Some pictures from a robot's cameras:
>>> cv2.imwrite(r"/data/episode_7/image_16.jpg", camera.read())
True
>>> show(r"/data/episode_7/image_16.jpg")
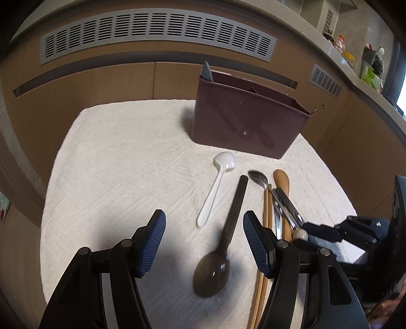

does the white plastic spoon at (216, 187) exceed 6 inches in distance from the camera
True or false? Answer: True.
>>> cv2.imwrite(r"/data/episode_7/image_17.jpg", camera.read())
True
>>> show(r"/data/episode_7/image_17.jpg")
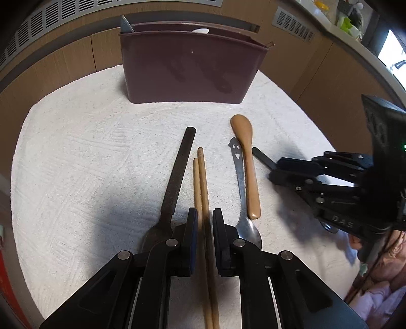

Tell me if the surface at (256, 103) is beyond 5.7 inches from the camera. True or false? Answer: True.
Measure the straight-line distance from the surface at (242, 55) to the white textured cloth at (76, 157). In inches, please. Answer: About 9.0 inches, straight-line.
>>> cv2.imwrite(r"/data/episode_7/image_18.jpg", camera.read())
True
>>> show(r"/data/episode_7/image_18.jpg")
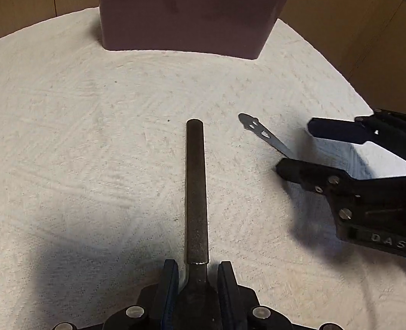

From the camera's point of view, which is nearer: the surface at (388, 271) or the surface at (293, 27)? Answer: The surface at (388, 271), by the look of it.
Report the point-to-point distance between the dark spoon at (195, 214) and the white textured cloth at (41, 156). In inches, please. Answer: Around 4.6 inches.
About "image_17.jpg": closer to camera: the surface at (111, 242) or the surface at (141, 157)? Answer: The surface at (111, 242).
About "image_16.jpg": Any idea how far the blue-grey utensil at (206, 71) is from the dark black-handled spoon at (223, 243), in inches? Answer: I'd say 7.9 inches.
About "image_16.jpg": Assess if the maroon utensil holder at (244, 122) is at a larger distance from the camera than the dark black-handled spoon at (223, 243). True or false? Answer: True.
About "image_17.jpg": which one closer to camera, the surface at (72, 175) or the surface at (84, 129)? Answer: That would be the surface at (72, 175).
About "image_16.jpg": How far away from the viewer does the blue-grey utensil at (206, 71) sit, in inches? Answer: Somewhere near 6.5 inches.
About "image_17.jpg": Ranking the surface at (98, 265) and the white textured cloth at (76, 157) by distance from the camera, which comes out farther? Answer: Farther: the white textured cloth at (76, 157)
